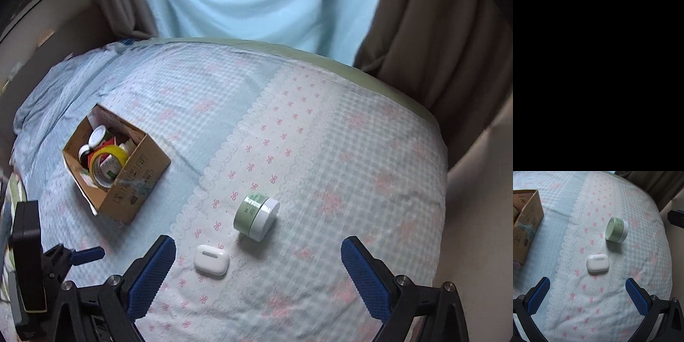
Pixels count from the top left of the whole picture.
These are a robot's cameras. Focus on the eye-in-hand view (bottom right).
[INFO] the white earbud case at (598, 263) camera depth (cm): 22
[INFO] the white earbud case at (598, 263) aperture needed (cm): 6
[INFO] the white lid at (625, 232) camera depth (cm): 21
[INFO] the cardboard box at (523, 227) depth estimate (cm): 15
